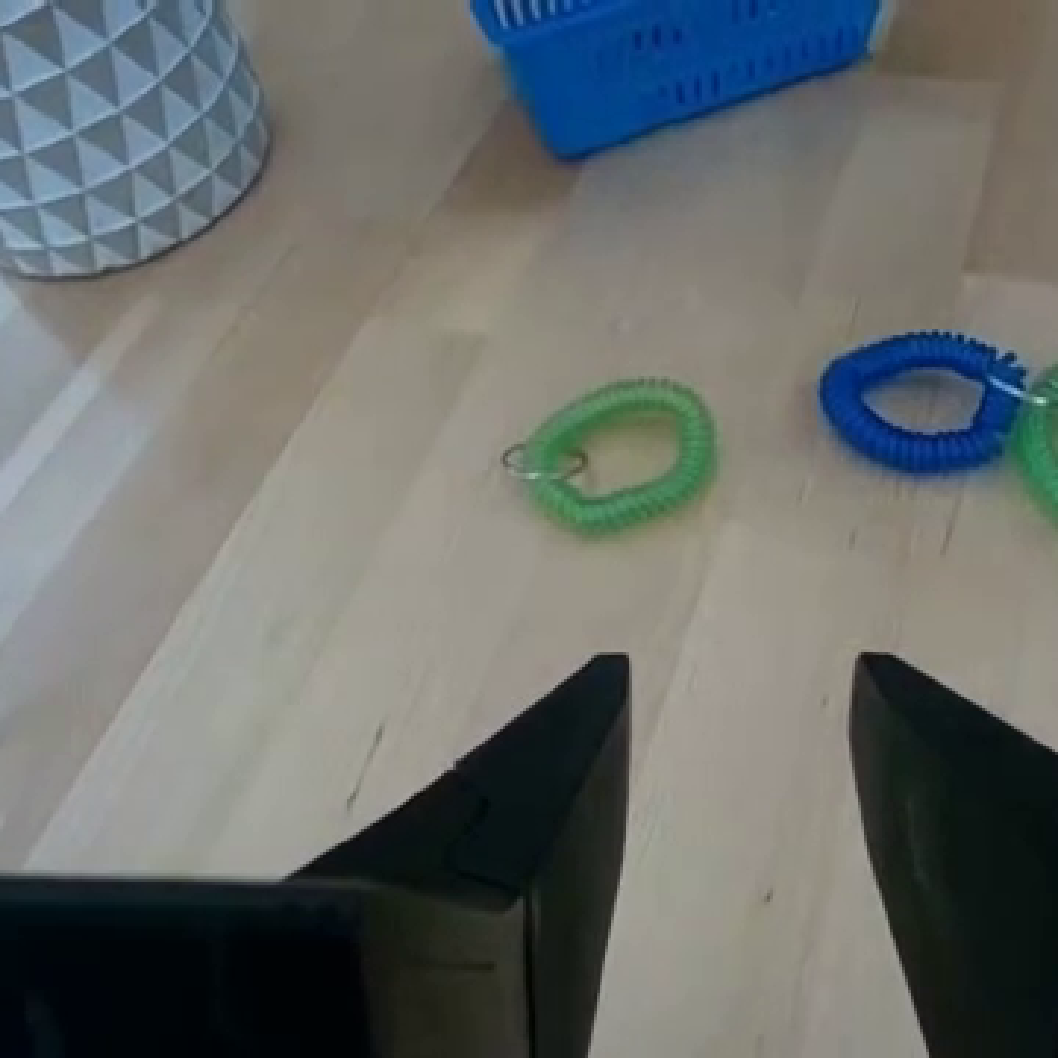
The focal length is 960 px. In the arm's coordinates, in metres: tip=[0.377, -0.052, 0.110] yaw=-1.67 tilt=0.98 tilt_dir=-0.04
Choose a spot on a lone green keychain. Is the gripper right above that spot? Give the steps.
Lone green keychain: at (615, 456)
Going straight down, the gripper lands at: (734, 943)
Error right in the image ~ -0.026 m
Error up in the image ~ 0.133 m
Image right, in the arm's axes = (cos(yaw), sin(yaw)) = (cos(-1.67), sin(-1.67)) = (-0.099, -0.995)
Image up, in the arm's axes = (-sin(yaw), cos(yaw)) = (0.995, -0.099)
Move = error right * image right + error up * image up = -0.026 * (-0.099, -0.995) + 0.133 * (0.995, -0.099) = (0.135, 0.013) m
Goal = tip + move = (0.377, -0.052) + (0.135, 0.013) = (0.512, -0.039) m
Length of the move = sqrt(0.135**2 + 0.013**2) = 0.136 m
Lined up (within 0.02 m)? 0.136 >= 0.02, so no
